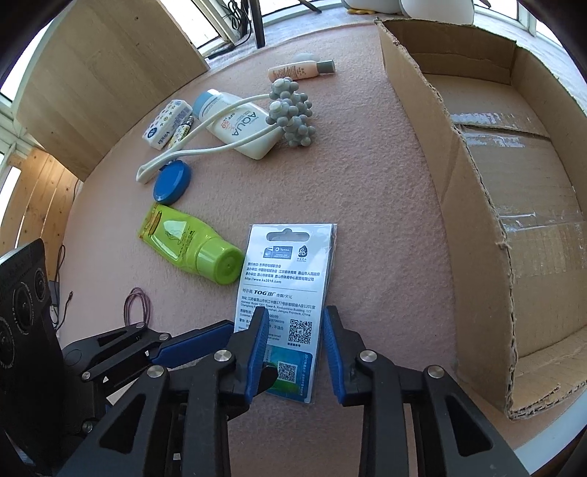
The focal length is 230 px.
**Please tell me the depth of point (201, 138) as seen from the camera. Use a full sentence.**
Looking through the camera, point (201, 138) is about 0.219 meters away.

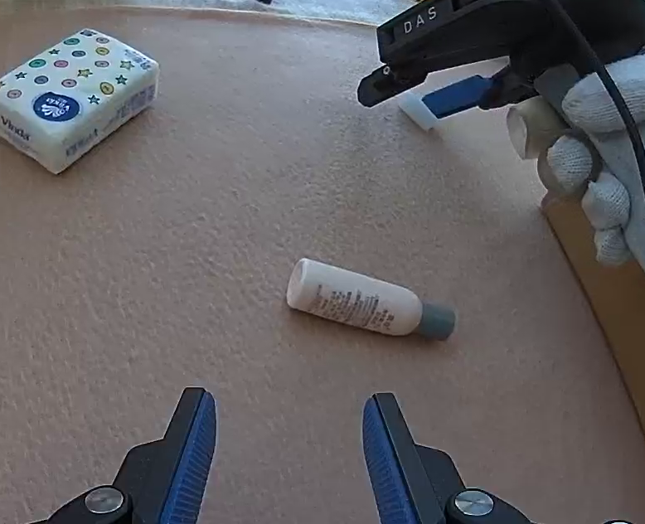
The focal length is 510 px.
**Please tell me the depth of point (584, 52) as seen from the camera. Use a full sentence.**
Looking through the camera, point (584, 52) is about 0.163 meters away.

